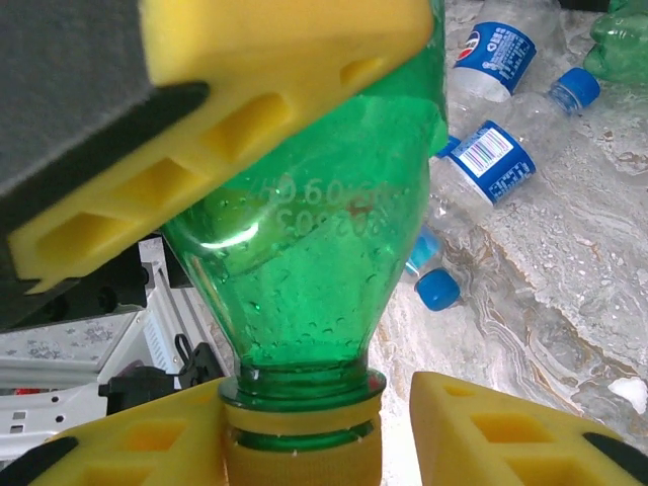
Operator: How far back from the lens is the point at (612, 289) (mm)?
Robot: 273 millimetres
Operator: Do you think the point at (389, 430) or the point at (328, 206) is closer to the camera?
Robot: the point at (328, 206)
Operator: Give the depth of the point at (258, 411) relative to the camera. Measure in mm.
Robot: 67 millimetres
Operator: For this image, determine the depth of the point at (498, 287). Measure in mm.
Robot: 322 millimetres
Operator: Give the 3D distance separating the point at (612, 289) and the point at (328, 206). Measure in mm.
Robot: 292 millimetres
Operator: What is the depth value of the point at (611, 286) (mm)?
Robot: 273 millimetres
